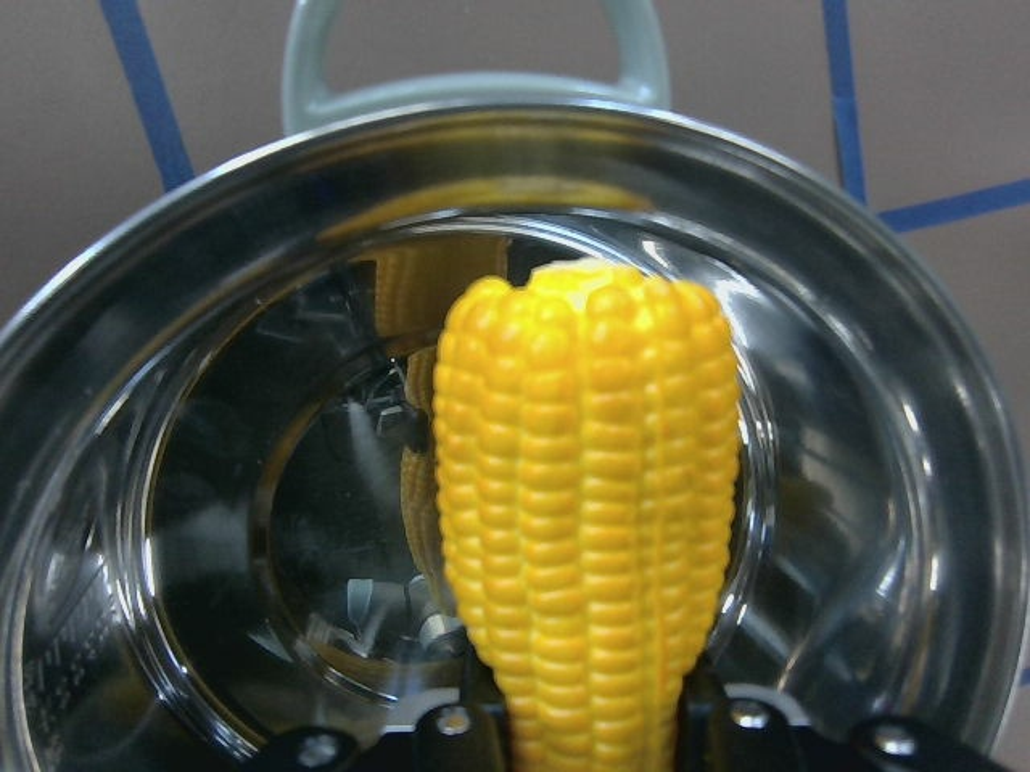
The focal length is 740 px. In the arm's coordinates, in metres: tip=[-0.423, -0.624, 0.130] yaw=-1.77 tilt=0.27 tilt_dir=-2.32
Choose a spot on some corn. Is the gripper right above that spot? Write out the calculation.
Corn: at (585, 401)
Where the gripper would land: (474, 463)
Gap right in the picture: about -0.010 m (as if seen from straight overhead; perspective puts the point's pixel right of the landing spot)
Gap up in the picture: about 0.066 m
Picture right, in the arm's axes = (cos(yaw), sin(yaw)) = (cos(-1.77), sin(-1.77)) = (-0.198, -0.980)
Picture up, in the arm's axes = (-sin(yaw), cos(yaw)) = (0.980, -0.198)
Move = gap right * picture right + gap up * picture up = -0.010 * (-0.198, -0.980) + 0.066 * (0.980, -0.198) = (0.067, -0.003) m
Goal = tip + move = (-0.423, -0.624) + (0.067, -0.003) = (-0.356, -0.627) m
Length of the move = sqrt(0.067^2 + (-0.003)^2) = 0.067 m
Lined up (within 0.02 m)? 0.067 >= 0.02, so no
